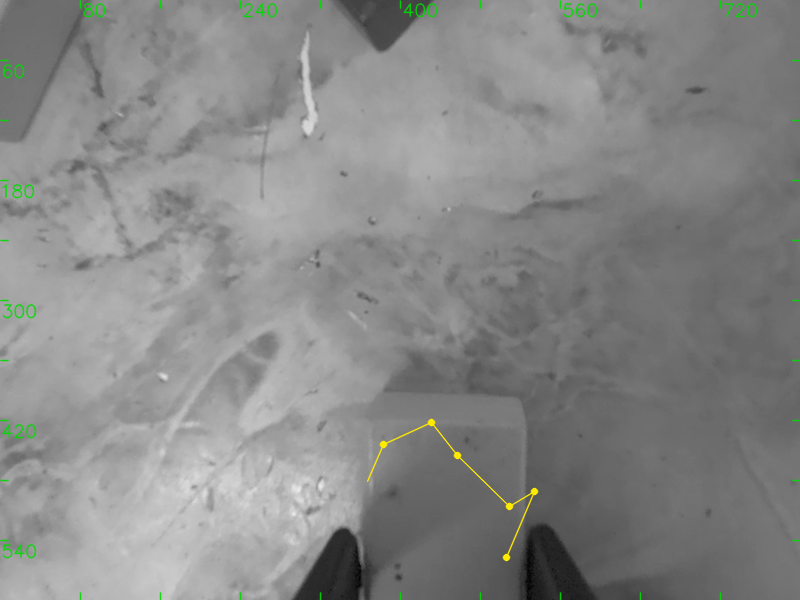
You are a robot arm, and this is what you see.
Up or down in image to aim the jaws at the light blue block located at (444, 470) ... Up
